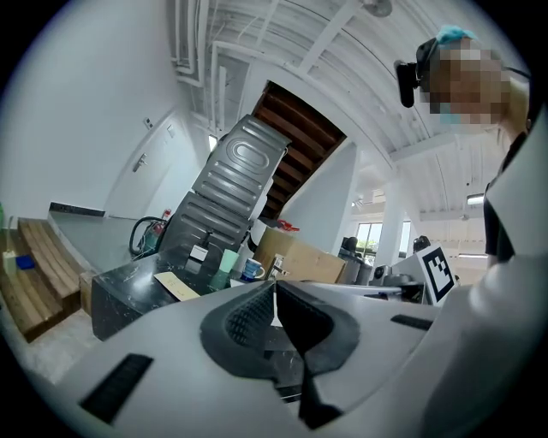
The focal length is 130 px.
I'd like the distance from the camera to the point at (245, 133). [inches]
32.3 inches
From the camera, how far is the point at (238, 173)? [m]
0.804 meters
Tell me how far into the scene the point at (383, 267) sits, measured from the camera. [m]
0.130 meters
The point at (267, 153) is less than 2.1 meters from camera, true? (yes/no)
Yes
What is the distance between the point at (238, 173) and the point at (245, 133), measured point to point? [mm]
323 millimeters
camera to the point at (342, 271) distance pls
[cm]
79.2 centimeters
